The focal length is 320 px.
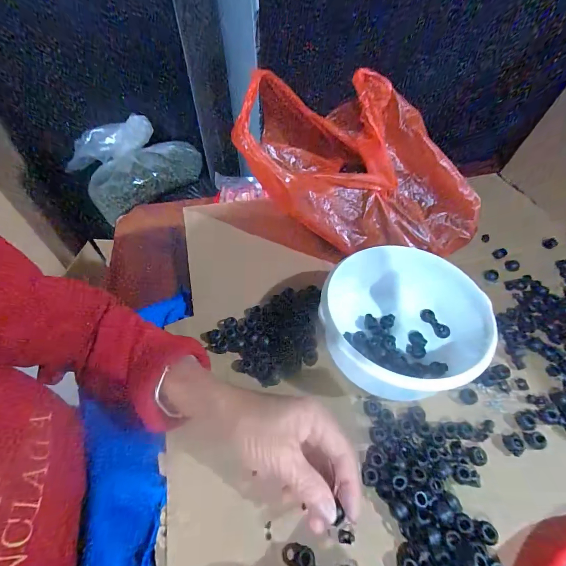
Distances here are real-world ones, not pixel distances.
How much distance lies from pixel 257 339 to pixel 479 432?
0.235m

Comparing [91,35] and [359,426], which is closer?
[359,426]

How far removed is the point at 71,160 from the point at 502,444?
1084 mm

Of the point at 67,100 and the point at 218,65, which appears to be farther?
the point at 67,100

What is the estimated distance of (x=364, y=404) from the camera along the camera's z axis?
323 mm

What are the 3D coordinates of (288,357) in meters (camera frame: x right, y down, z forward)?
(0.006, 0.082, 0.348)

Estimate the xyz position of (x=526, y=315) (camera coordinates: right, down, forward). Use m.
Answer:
(0.292, 0.039, 0.380)

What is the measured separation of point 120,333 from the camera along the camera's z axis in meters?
0.299

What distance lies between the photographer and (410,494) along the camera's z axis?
26.1 cm

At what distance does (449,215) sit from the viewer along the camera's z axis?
16.73 inches

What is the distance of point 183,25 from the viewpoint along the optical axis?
529 mm

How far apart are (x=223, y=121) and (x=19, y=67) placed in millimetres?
442

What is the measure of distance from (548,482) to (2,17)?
1.073 m

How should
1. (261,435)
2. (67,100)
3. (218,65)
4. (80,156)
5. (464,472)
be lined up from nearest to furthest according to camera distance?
(261,435) → (464,472) → (218,65) → (67,100) → (80,156)

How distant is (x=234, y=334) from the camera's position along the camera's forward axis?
357mm

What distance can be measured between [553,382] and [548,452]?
0.075 meters

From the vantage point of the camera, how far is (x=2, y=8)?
1.934ft

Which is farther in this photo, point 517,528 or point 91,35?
point 91,35

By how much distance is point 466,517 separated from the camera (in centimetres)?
25.6

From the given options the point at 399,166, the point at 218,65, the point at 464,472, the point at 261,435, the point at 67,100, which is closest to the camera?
the point at 261,435

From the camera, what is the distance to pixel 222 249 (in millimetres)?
536

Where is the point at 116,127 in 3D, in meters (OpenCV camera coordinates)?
(-0.428, -0.401, 0.814)

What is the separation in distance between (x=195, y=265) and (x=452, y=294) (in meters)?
0.413
